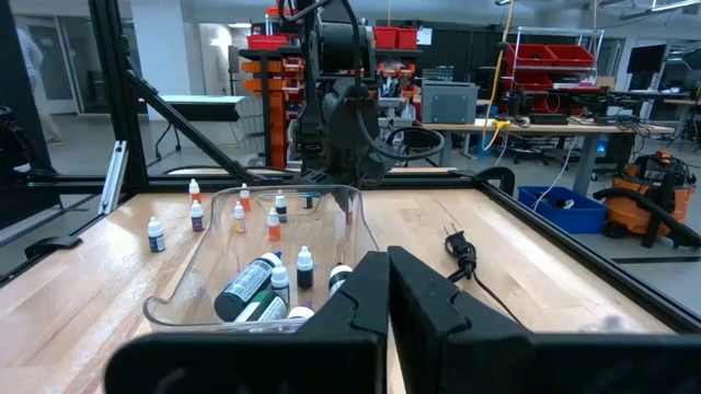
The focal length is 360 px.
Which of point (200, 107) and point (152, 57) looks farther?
point (152, 57)

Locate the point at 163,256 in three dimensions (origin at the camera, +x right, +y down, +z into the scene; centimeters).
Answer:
(-24.8, 7.4, 46.3)

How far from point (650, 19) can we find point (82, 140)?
6.273m

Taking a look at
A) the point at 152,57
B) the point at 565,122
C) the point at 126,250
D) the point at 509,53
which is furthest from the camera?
the point at 152,57

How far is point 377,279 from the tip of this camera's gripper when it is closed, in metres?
0.030

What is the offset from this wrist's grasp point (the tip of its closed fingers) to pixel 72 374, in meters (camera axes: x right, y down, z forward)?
(-0.234, 0.122, 0.172)

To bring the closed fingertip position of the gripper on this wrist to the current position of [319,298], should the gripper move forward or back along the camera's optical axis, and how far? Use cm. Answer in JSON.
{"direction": "forward", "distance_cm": 27.5}

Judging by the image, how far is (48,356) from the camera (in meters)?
0.298

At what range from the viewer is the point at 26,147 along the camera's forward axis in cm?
67.8

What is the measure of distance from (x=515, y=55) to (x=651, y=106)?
5.362ft

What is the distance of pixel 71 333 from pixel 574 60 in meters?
4.246

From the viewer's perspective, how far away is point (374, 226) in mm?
576

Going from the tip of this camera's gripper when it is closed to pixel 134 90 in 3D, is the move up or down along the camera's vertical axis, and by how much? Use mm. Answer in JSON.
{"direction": "up", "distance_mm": 218}

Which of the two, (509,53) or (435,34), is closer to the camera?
(509,53)

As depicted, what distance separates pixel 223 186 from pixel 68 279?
1.088 feet

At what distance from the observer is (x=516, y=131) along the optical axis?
2.300m

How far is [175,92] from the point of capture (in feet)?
14.189

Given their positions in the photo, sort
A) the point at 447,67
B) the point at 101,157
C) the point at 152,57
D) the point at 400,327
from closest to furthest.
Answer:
the point at 400,327 → the point at 101,157 → the point at 447,67 → the point at 152,57

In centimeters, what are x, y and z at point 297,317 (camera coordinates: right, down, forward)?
(-4.7, 10.1, 30.2)

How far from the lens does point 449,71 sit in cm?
378.9

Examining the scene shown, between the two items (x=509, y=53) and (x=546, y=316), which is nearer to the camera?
(x=546, y=316)

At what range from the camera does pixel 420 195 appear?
2.374 ft

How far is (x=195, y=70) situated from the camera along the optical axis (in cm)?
428.4

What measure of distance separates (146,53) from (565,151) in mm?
4802

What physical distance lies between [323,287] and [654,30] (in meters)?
5.471

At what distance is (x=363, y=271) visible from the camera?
8.5 cm

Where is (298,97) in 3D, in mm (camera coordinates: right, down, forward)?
(-359, -686, 2373)
